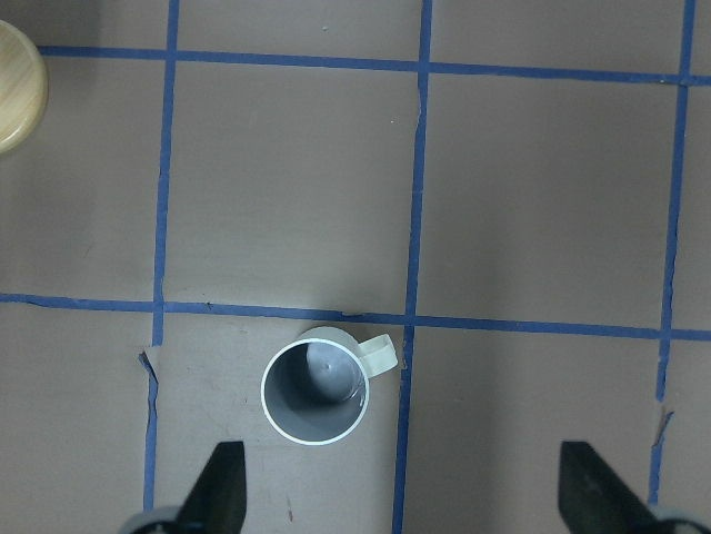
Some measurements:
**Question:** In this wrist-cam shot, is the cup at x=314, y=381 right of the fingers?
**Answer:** no

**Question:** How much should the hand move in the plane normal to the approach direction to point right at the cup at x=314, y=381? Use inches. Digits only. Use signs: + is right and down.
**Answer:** [-2.1, 3.3]

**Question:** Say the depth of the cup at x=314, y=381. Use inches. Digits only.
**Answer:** 19.4

